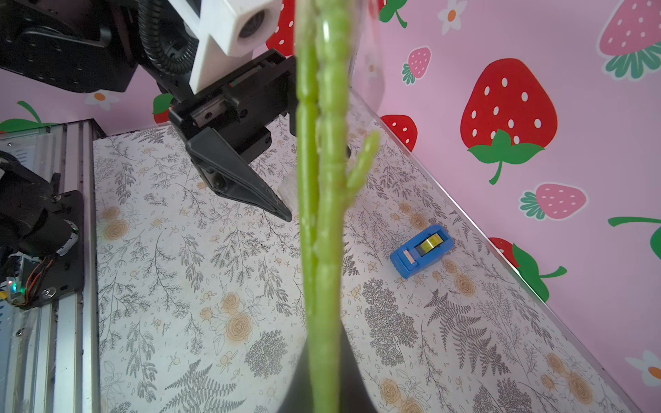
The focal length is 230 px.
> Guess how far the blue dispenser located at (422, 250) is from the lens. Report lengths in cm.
45.5
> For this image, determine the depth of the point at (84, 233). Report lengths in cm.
41.4
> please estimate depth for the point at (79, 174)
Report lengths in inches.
18.9
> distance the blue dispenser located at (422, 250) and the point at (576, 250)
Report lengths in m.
0.269
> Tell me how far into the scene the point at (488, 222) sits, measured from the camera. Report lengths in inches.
21.6
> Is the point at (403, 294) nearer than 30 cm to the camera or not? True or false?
False
